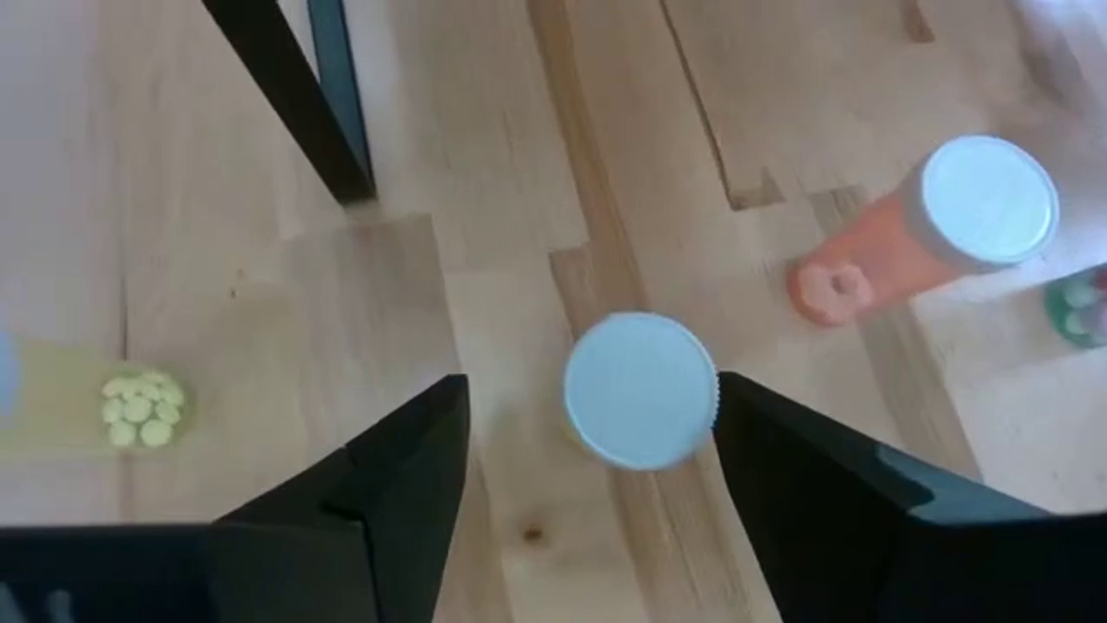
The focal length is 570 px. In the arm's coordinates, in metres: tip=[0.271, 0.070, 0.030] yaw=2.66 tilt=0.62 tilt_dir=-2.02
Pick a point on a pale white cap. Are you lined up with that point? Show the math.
Pale white cap: at (640, 390)
Going straight down, the gripper lands at: (604, 403)
Gap right in the image: about 0.004 m
Gap up in the image: about 0.000 m
Image right, in the arm's axes = (cos(yaw), sin(yaw)) = (cos(2.66), sin(2.66)) = (-0.886, 0.463)
Image up, in the arm's axes = (-sin(yaw), cos(yaw)) = (-0.463, -0.886)
Move = gap right * image right + gap up * image up = 0.004 * (-0.886, 0.463) + 0.000 * (-0.463, -0.886) = (-0.004, 0.002) m
Goal = tip + move = (0.271, 0.070) + (-0.004, 0.002) = (0.267, 0.072) m
Length of the move = sqrt((-0.004)^2 + 0.002^2) = 0.004 m
Lined up (within 0.02 m)? 0.004 < 0.02, so yes
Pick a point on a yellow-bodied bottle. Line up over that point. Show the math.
Yellow-bodied bottle: at (104, 412)
Going straight down, the gripper lands at: (604, 403)
Gap right in the image: about -0.126 m
Gap up in the image: about 0.001 m
Image right, in the arm's axes = (cos(yaw), sin(yaw)) = (cos(2.66), sin(2.66)) = (-0.886, 0.463)
Image up, in the arm's axes = (-sin(yaw), cos(yaw)) = (-0.463, -0.886)
Move = gap right * image right + gap up * image up = -0.126 * (-0.886, 0.463) + 0.001 * (-0.463, -0.886) = (0.111, -0.059) m
Goal = tip + move = (0.271, 0.070) + (0.111, -0.059) = (0.382, 0.011) m
Length of the move = sqrt(0.111^2 + (-0.059)^2) = 0.126 m
Lined up already (within 0.02 m)? 0.126 >= 0.02, so no
